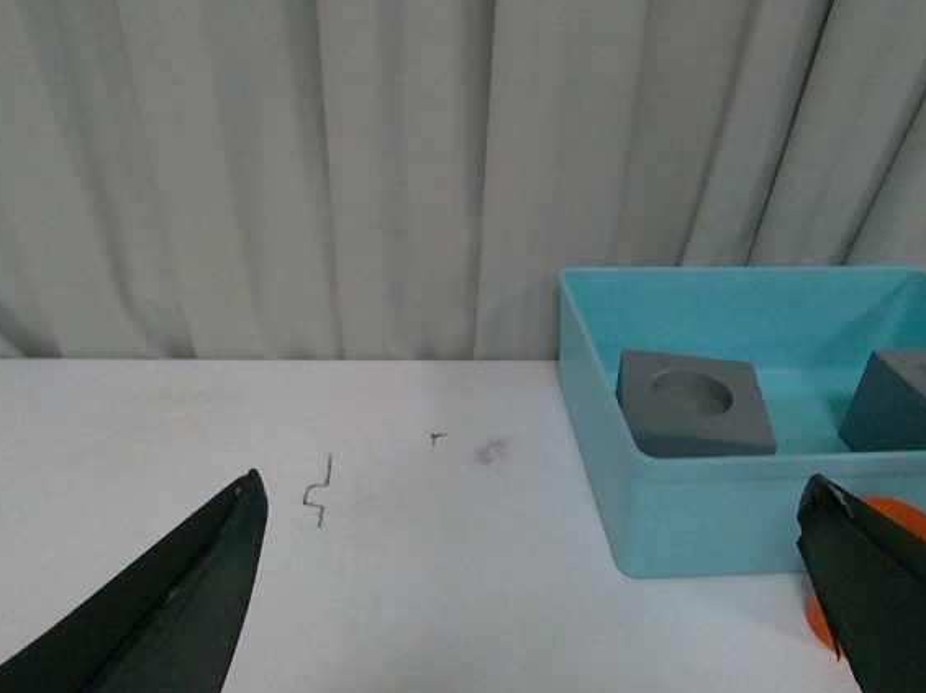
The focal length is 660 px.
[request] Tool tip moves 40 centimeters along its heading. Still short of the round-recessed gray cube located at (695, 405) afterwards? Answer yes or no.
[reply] no
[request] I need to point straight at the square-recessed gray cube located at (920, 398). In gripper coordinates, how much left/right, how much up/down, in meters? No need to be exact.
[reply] 0.29 meters to the right, 0.18 meters down
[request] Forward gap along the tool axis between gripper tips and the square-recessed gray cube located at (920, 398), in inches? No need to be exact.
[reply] 11 inches
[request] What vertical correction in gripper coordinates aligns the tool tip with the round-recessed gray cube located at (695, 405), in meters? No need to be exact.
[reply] 0.18 meters down
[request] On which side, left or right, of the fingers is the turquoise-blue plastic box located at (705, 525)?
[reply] right
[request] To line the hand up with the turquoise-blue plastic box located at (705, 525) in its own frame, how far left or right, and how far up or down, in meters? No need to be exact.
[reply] 0.13 meters to the right, 0.20 meters down
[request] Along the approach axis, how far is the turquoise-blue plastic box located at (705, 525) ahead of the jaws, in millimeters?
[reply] 190 millimeters
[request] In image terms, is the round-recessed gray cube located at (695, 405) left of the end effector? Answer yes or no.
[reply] no
